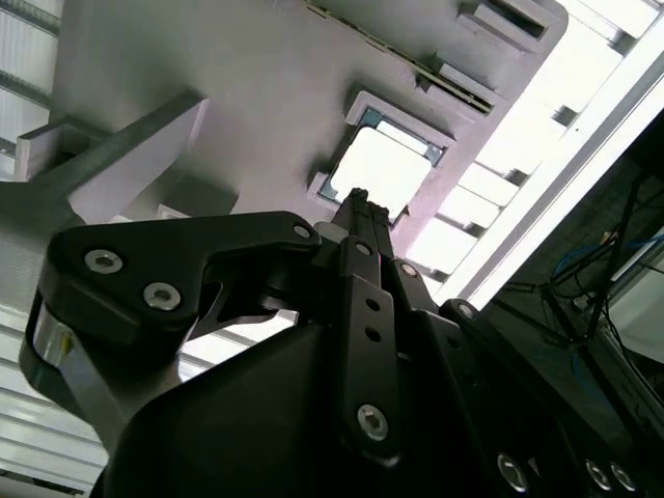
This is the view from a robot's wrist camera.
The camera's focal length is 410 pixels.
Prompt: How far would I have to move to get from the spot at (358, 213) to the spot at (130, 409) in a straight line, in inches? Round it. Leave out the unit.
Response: 4

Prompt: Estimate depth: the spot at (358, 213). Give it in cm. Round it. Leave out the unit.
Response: 15

